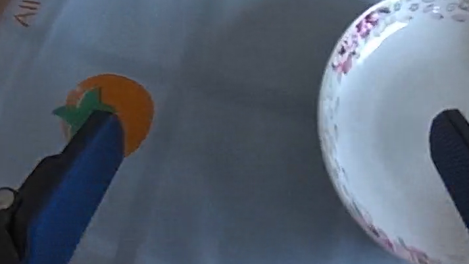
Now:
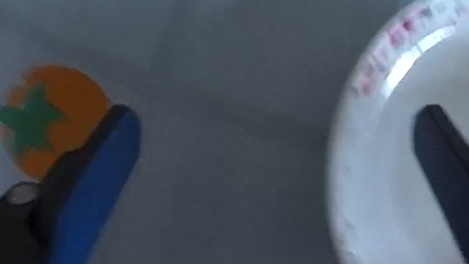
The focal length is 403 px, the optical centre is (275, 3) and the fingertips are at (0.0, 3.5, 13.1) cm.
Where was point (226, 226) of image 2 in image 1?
[245, 183]
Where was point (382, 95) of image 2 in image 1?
[358, 74]
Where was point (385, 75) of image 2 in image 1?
[358, 59]
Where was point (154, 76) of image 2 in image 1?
[182, 76]
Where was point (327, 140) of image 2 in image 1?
[318, 112]
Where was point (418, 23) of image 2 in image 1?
[379, 18]
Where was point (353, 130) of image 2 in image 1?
[337, 100]
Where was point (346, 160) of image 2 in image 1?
[334, 124]
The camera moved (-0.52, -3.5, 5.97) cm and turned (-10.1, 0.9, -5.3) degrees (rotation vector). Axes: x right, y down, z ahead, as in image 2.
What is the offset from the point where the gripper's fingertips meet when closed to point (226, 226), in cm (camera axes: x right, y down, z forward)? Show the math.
Match in image 1: (245, 183)
Lens distortion: too large to triangulate
Estimated depth ≈ 14.5 cm
Right of the camera ≈ -2.0 cm
Down from the camera ≈ 9.1 cm
Offset = (right, down, depth) - fingertips = (-2.0, 9.1, 14.5) - (0.0, 3.5, 13.1) = (-2.0, 5.6, 1.4) cm
Would closing now pinch that exact spot? no
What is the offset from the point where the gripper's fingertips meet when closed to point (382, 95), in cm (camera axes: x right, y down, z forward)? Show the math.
Match in image 1: (358, 74)
Lens distortion: small
With the camera's turn undone = (358, 74) rotated by (10.1, -0.9, 5.3) degrees = (347, 9)
Disparity in y = 9 - 95 = -86 px
Pixels from centre = 9 - 3 = 6 px
Depth = (focal length · move down - pixels from centre · move ahead) / disparity = (403 · (-3.5) - 6 · 5.97) / (-86) = (-1410.5 - 35.82) / (-86) = -1446.32 / (-86) = 16.8 cm
Right of the camera ≈ 4.7 cm
Down from the camera ≈ 4.0 cm
Offset = (right, down, depth) - fingertips = (4.7, 4.0, 16.8) - (0.0, 3.5, 13.1) = (4.7, 0.5, 3.7) cm
Would closing now pinch that exact spot? no
